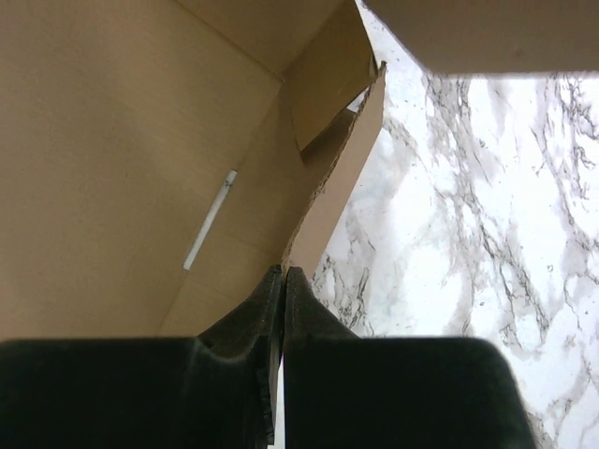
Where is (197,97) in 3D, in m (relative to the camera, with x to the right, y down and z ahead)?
(-0.056, -0.069, 0.195)

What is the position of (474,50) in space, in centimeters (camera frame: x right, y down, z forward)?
(6.9, -7.0, 14.4)

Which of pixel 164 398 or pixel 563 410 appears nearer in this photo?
pixel 164 398

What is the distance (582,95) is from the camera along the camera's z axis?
0.32m

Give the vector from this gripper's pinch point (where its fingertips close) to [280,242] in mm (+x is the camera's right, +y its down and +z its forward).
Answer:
(-7, -11, 61)

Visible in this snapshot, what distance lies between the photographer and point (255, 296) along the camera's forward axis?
109 mm

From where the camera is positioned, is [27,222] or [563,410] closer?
[27,222]

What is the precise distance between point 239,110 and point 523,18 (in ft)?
0.45

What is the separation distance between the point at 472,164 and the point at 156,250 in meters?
0.23

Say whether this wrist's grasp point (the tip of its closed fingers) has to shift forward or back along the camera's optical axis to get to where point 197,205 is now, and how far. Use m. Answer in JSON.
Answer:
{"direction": "forward", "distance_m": 0.049}

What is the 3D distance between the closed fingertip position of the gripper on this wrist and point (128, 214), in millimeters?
93

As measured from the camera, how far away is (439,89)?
0.843 ft

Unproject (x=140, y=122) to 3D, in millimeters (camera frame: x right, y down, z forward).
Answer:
(-82, -53, 184)

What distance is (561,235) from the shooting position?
1.052 feet

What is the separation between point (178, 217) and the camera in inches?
7.67

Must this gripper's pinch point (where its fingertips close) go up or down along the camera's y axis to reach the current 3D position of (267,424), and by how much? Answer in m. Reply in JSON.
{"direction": "down", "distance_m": 0.020}

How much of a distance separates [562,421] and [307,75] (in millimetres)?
383

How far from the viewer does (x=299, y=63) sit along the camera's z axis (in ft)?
0.67

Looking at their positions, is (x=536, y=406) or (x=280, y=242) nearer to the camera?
(x=280, y=242)

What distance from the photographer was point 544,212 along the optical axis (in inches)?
12.19

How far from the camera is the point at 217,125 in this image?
0.20m

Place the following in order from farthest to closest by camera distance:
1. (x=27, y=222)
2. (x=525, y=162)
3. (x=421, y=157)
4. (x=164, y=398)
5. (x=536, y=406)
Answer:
(x=536, y=406), (x=525, y=162), (x=421, y=157), (x=27, y=222), (x=164, y=398)

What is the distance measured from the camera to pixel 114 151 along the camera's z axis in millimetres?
180

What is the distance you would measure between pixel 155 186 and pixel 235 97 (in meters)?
0.07

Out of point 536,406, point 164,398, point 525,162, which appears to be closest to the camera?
point 164,398

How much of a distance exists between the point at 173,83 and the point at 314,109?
0.245ft

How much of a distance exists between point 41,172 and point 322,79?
144mm
